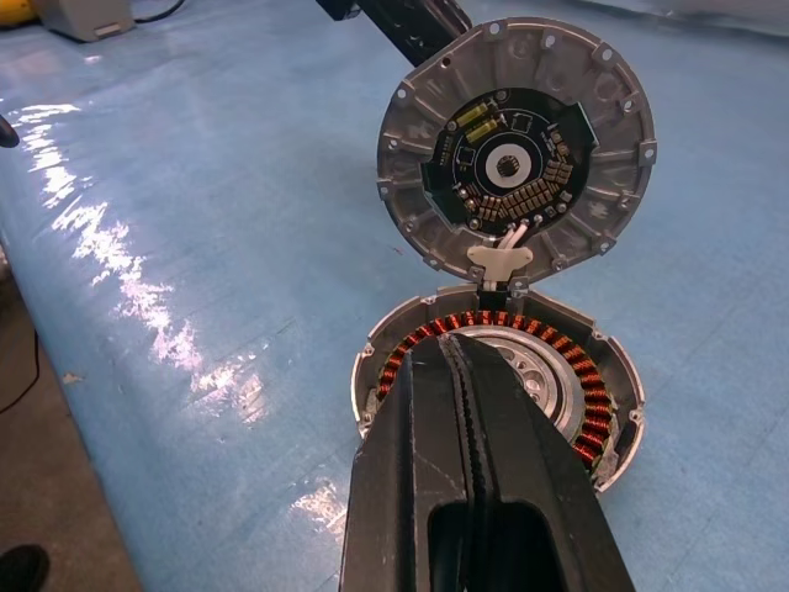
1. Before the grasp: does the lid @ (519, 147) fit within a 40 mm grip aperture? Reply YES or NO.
NO
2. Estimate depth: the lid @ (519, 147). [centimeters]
approximately 17.2 cm
